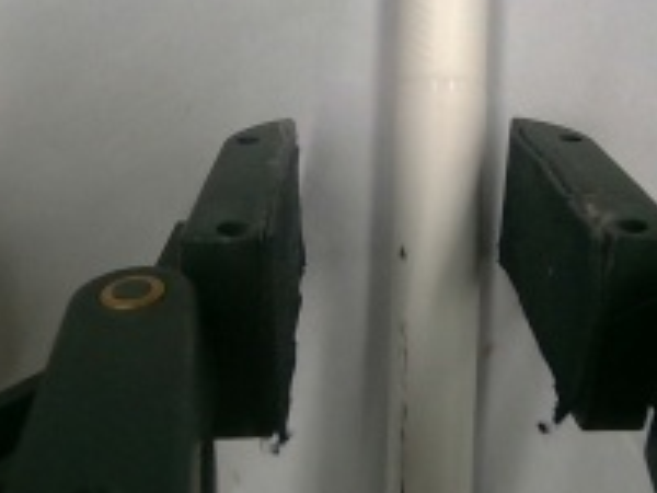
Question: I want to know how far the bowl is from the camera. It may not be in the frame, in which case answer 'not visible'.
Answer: not visible

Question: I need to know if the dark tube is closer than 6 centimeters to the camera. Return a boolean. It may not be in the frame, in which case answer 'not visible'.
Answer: not visible

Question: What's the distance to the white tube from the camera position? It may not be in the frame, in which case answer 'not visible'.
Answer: approx. 9.2 centimeters

